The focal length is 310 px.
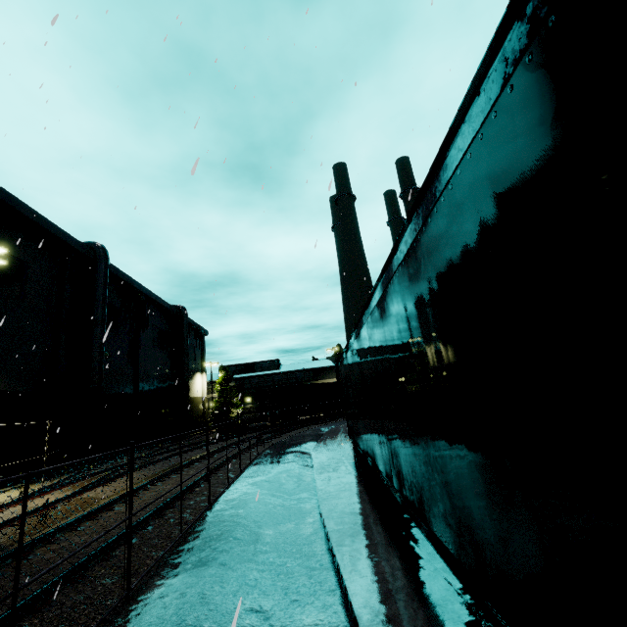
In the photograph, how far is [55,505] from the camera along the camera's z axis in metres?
10.4

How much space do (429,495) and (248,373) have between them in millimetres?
55570

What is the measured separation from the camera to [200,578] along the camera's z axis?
506cm

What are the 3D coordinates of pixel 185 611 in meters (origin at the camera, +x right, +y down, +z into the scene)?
(-1.73, 4.04, 4.25)

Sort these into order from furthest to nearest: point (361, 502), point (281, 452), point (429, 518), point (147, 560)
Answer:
point (281, 452) → point (361, 502) → point (147, 560) → point (429, 518)

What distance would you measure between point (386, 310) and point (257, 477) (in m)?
10.6

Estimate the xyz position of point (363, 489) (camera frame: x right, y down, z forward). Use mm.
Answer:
(1309, 4562, 8133)

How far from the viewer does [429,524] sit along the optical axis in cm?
309

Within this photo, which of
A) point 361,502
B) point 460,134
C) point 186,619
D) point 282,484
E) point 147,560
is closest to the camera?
point 460,134

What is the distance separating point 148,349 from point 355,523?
33.1m

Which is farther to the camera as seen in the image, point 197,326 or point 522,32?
point 197,326

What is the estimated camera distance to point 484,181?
1516 millimetres

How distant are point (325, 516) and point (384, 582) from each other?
2.72 metres

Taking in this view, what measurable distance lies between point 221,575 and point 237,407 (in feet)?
145

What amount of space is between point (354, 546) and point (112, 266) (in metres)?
29.2

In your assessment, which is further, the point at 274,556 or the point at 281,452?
the point at 281,452

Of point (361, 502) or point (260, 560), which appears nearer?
point (260, 560)

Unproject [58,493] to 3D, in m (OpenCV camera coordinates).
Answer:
(-10.38, 7.31, 12.75)

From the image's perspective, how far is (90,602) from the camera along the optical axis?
179 inches

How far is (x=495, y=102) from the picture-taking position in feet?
4.45

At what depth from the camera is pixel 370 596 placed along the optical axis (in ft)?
12.6

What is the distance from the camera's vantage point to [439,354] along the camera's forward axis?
91.4 inches

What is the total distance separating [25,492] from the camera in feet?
10.6
